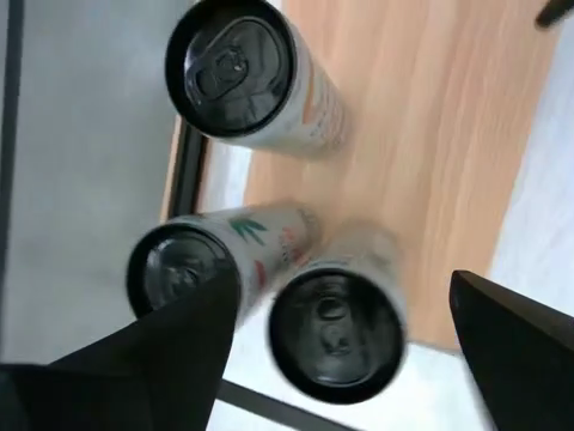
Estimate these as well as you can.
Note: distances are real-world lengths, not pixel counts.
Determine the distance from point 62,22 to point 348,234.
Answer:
About 143.8 cm
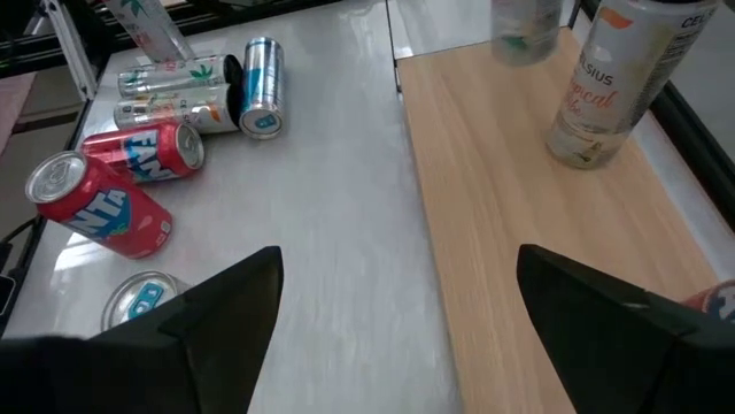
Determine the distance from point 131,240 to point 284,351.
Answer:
About 19.1 cm
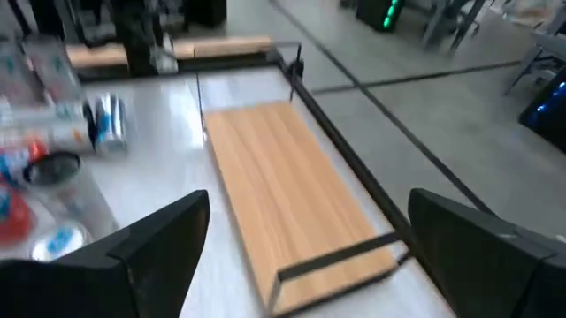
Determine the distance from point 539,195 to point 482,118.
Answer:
About 76.6 cm
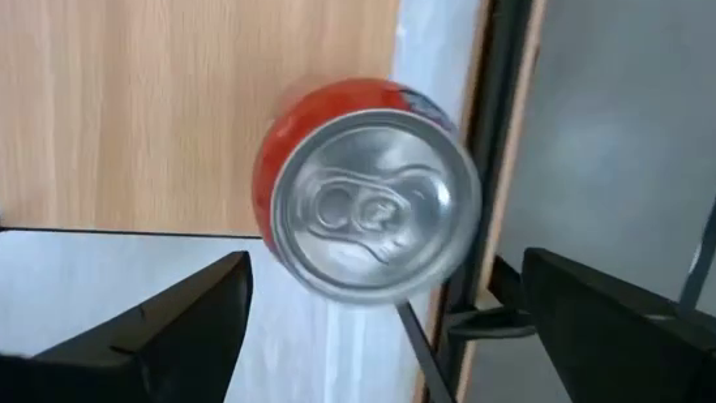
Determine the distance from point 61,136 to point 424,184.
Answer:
About 19.3 cm
